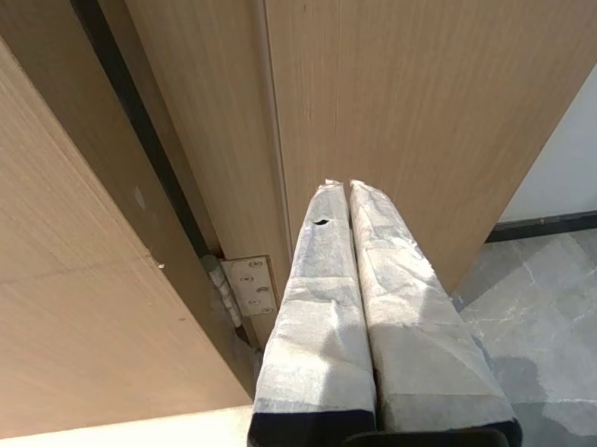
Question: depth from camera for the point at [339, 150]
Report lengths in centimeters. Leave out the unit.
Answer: 31.1

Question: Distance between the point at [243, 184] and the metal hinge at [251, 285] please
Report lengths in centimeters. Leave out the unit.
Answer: 18.4

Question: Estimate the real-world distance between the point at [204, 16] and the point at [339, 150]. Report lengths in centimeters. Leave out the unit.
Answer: 11.4

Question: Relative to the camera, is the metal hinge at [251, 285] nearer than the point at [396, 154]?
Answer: no

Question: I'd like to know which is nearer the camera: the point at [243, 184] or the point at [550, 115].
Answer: point at [550, 115]

